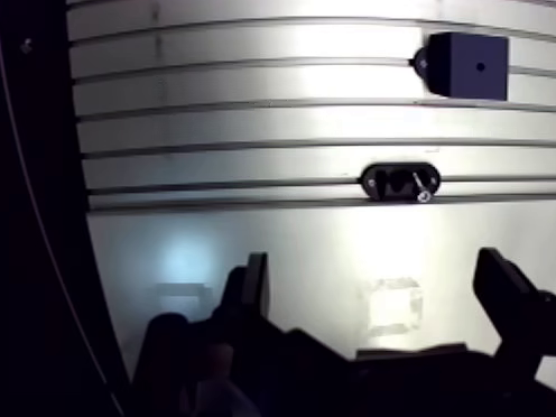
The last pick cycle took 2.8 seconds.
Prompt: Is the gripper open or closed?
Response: Open

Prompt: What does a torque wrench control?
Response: How tightly a fastener is turned

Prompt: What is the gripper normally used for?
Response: Grasping and holding objects

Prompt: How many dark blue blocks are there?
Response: One

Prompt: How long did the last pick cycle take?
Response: The last pick cycle took 2.8 seconds.

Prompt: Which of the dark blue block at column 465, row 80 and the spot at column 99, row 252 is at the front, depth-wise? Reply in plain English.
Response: The dark blue block at column 465, row 80, it seems.

